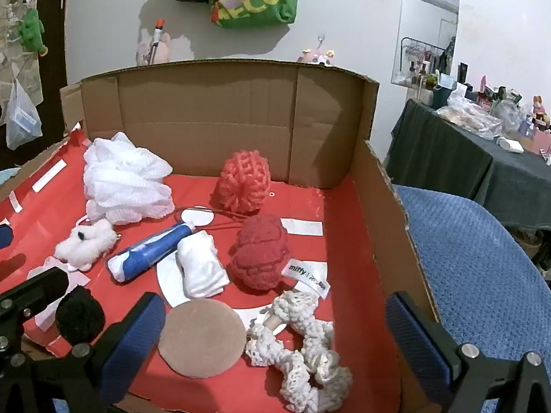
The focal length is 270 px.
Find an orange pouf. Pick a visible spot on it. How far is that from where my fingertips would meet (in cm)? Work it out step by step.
Where the fingertips would meet: pixel (276, 291), depth ~ 12.9 cm
Orange pouf: pixel (243, 181), depth ~ 22.5 cm
Ahead = object depth - fingertip depth = 22.5 - 12.9 = 9.6 cm
Right of the fingertips ~ -2.7 cm
Down from the fingertips ~ -6.7 cm
Distance = sqrt(ahead**2 + right**2 + down**2) = sqrt(9.6**2 + (-2.7)**2 + (-6.7)**2) = 12.0 cm
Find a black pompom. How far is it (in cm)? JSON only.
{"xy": [80, 316], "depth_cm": 12.2}
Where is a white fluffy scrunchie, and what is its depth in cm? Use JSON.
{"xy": [86, 246], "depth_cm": 17.3}
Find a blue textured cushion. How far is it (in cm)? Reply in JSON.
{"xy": [492, 286], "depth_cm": 19.3}
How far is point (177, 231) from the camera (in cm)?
20.1
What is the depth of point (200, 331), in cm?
14.3
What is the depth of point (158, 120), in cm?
27.5
